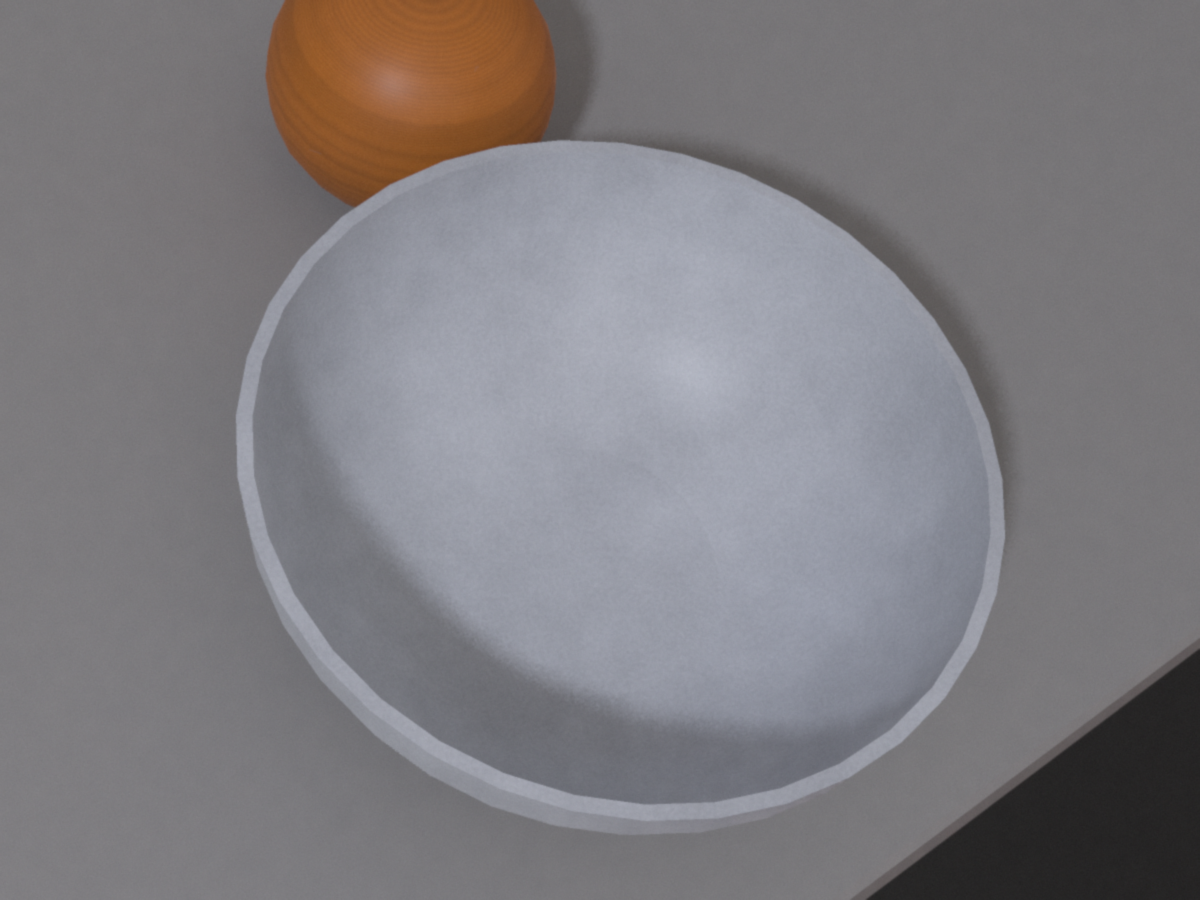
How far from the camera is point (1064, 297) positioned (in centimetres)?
50.7

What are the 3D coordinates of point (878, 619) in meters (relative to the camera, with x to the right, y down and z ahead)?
(0.058, 0.035, 0.422)

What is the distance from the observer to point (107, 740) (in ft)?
1.311

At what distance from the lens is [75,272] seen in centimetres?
45.3

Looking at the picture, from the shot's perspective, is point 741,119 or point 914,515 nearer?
point 914,515

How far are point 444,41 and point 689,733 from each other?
0.154m

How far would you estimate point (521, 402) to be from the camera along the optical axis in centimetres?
45.2

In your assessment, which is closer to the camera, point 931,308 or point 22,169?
point 22,169

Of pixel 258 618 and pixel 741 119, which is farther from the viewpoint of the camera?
pixel 741 119

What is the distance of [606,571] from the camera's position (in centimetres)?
43.6

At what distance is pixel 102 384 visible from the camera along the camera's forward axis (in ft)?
1.444

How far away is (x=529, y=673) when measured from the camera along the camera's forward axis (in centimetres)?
42.1

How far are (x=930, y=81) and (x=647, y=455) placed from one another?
14.9cm

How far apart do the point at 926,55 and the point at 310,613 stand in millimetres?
248

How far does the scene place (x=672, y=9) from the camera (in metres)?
0.531

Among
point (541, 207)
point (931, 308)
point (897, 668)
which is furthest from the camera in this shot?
point (931, 308)

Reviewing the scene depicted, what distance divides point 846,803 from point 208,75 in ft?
0.749

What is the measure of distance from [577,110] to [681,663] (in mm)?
153

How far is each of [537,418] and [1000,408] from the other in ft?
0.375

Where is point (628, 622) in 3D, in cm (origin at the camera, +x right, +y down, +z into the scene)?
(0.6, 3.7, 43.1)

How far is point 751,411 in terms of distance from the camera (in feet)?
1.487

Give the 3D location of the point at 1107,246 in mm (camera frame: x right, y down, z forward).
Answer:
(129, -52, 518)

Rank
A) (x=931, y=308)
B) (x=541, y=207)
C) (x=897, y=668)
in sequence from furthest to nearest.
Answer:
(x=931, y=308)
(x=541, y=207)
(x=897, y=668)
